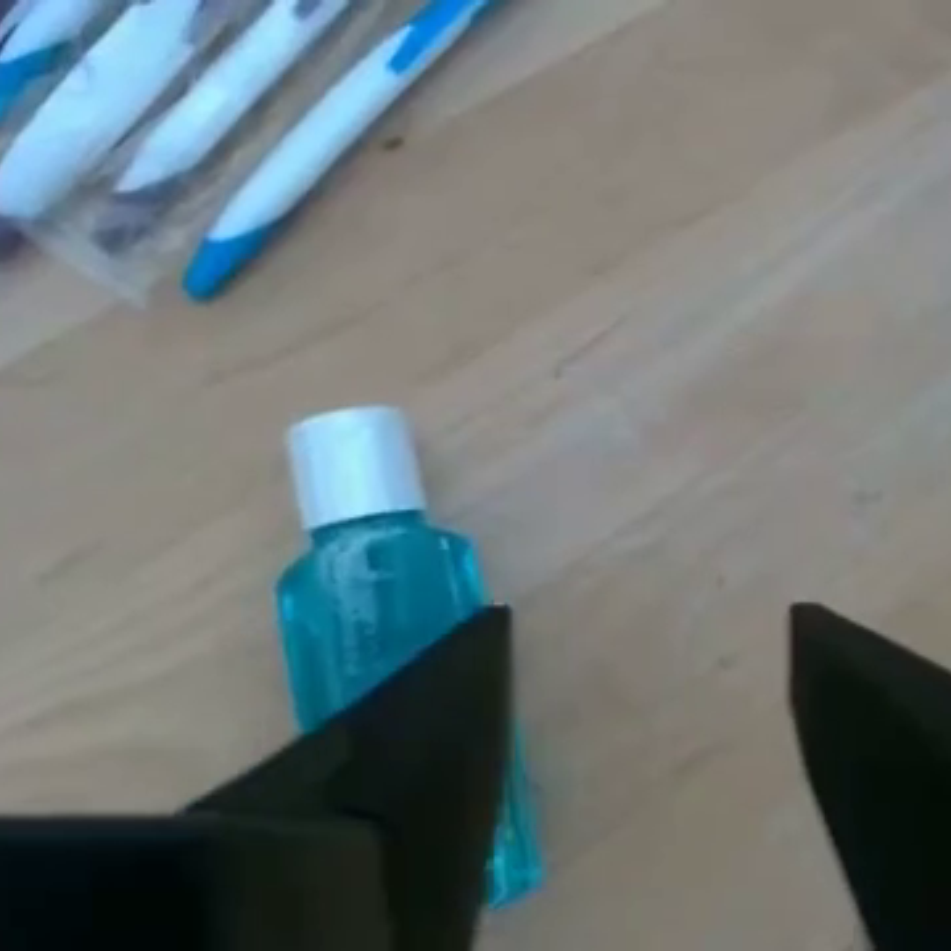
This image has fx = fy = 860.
Would the white cap @ (350, 445) go between two walls 0.4 inches apart?
A) Yes
B) No
B) No

Depth reading at the blue-and-white toothbrush @ (408, 54)?
A) 6.9 inches
B) 13.5 inches
A) 6.9 inches

The blue bottle @ (379, 593) is how far from the blue-and-white toothbrush @ (408, 54)?
A) 6.8 inches
B) 4.4 inches
B) 4.4 inches

